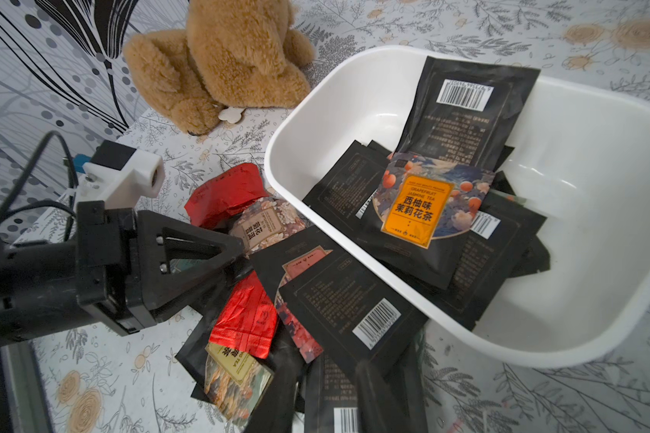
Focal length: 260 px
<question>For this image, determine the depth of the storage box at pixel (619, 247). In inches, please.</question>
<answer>5.8 inches</answer>
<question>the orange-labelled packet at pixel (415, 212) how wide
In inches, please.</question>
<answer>1.4 inches</answer>
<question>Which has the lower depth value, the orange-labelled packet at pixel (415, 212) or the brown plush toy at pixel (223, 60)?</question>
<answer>the orange-labelled packet</answer>
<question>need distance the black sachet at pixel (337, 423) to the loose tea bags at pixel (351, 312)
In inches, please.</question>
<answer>2.6 inches</answer>
